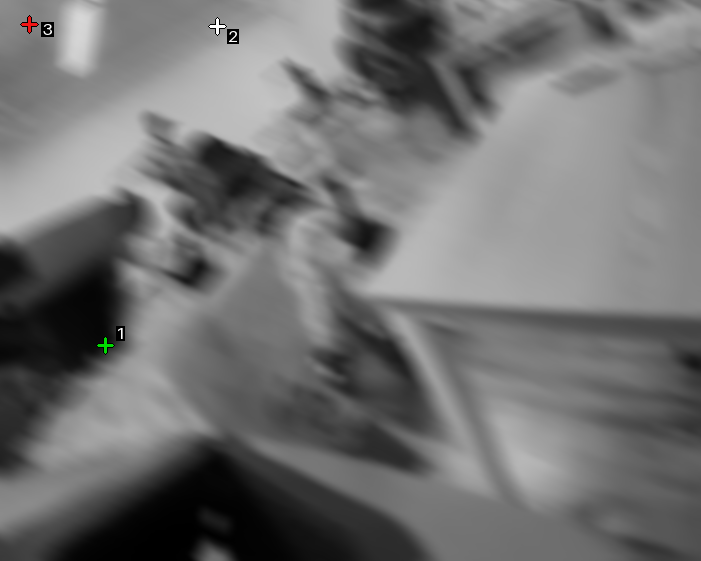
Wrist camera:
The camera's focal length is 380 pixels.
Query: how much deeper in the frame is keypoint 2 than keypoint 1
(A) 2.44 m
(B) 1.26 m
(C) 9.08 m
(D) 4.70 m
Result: D
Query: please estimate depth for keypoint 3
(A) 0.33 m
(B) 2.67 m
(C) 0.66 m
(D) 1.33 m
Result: B
